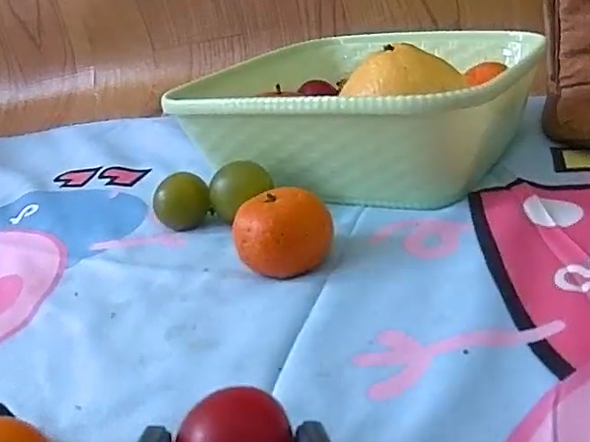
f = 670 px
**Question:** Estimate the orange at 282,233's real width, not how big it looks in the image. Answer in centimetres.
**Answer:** 3.8 cm or so.

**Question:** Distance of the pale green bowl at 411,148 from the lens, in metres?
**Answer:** Around 0.261 m.

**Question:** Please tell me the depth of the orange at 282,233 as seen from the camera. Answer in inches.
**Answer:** Depth: 9.6 in.

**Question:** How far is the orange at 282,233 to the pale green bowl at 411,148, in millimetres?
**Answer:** roughly 68 mm

